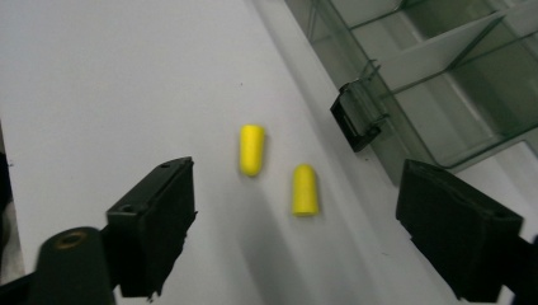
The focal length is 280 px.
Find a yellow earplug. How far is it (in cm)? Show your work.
Pixel: (253, 132)
Opposite edges: (252, 125), (252, 176)
Apparent size = 176 - 125 = 51 px
True size ≈ 2.5 cm
Depth = focal length × true size / apparent size = 280 × 2.5 / 51 = 13.7 cm
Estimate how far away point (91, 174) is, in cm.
14.4
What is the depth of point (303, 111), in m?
0.152
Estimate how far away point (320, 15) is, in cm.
13.0
